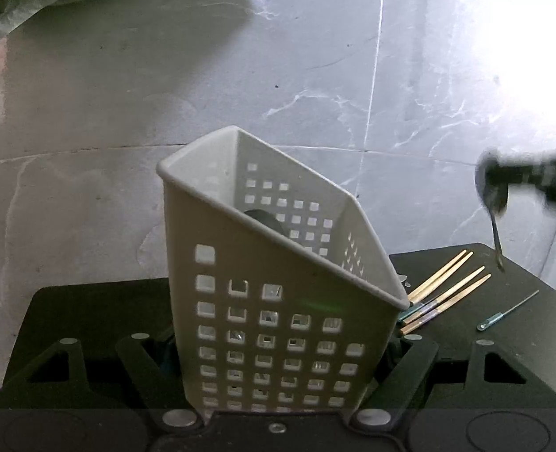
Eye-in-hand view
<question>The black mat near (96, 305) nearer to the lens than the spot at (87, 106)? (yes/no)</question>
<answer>no</answer>
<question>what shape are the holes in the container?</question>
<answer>small rounded squares</answer>
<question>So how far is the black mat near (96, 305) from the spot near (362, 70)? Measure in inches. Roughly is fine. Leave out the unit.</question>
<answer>15</answer>
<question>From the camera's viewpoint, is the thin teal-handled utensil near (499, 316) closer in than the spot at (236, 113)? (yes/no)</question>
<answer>no</answer>
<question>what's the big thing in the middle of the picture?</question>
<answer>a whitish plastic caddy with holes</answer>
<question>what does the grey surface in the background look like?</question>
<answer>it has a marble look with pale, streaky veins.</answer>
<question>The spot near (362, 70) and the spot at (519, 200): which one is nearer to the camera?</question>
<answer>spot near (362, 70)</answer>
